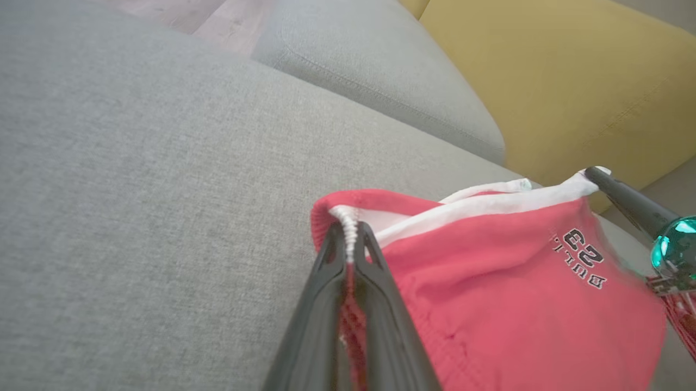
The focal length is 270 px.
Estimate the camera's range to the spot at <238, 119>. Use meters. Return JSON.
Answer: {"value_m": 0.182}
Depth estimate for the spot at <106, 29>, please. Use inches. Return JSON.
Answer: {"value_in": 7.7}
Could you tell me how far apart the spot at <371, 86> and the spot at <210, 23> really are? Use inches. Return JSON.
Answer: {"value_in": 38.9}
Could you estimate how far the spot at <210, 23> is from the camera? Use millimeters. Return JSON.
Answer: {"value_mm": 1034}
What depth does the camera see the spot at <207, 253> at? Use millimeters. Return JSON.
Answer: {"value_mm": 115}
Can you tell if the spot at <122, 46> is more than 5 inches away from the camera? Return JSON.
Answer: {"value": true}
